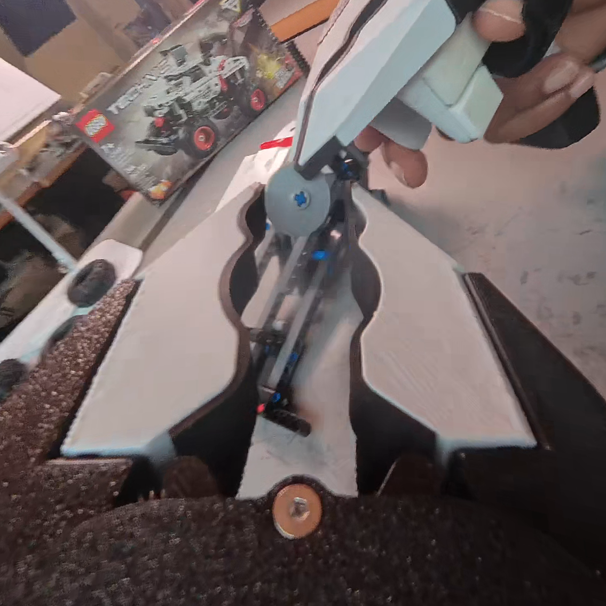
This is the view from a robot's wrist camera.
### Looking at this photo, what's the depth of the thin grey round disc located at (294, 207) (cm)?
Looks like 13.5cm.

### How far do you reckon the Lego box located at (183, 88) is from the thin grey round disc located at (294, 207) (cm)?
45.0cm

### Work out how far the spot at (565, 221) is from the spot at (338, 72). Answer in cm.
About 15.1cm.

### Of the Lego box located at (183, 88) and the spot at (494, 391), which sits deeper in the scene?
The Lego box located at (183, 88) sits farther back.

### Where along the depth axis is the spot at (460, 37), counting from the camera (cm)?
That's 12.7cm.

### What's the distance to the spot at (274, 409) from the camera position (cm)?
23.7cm.

